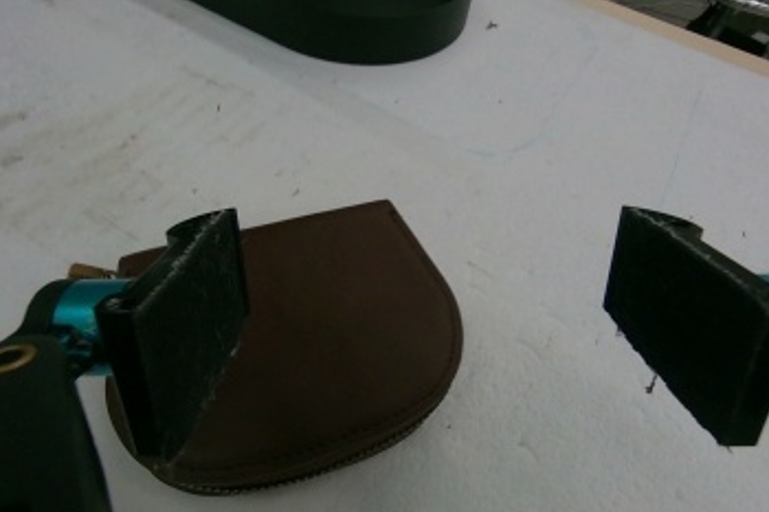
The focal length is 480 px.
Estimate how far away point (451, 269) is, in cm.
20.0
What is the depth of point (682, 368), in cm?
8.6
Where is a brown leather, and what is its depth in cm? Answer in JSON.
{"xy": [346, 361], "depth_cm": 14.5}
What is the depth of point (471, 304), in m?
0.191
